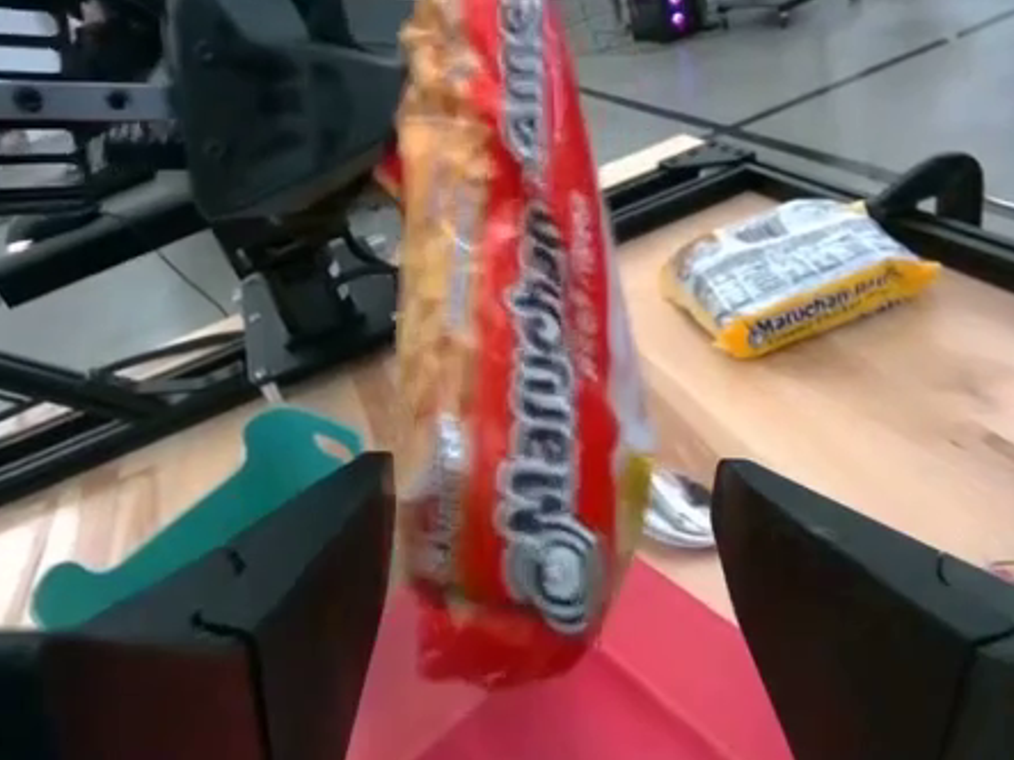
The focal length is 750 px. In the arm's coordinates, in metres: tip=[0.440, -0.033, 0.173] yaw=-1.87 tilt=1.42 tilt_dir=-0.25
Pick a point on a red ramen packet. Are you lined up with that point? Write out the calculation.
Red ramen packet: pixel (525, 429)
Where the gripper would land, going straight down: (560, 487)
Offset right in the picture ≈ -0.002 m
Offset up in the picture ≈ -0.004 m
Picture right, in the arm's axes = (cos(yaw), sin(yaw)) = (cos(-1.87), sin(-1.87)) = (-0.295, -0.956)
Picture up, in the arm's axes = (-sin(yaw), cos(yaw)) = (0.956, -0.295)
Move = offset right · picture right + offset up · picture up = -0.002 · (-0.295, -0.956) + (-0.004) · (0.956, -0.295) = (-0.003, 0.003) m
New position = tip + move = (0.440, -0.033) + (-0.003, 0.003) = (0.437, -0.030) m
Distance to move = √((-0.003)² + 0.003²) = 0.004 m
Lined up (within 0.02 m)? 0.004 < 0.02, so yes
